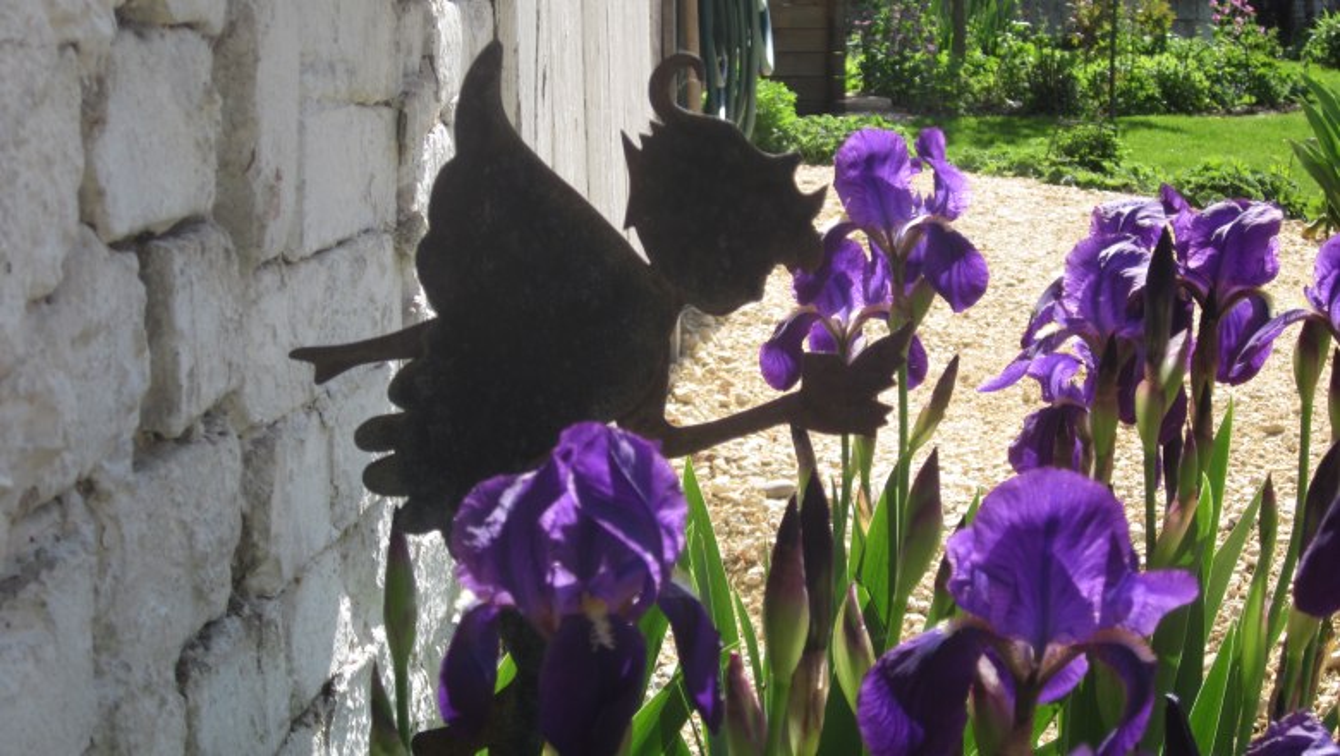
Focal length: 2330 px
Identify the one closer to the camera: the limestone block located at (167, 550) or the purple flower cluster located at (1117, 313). The limestone block.
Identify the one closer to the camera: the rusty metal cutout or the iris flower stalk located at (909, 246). The rusty metal cutout.
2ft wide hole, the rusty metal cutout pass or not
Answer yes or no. Yes.
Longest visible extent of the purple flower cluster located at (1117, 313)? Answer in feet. 0.7ft.
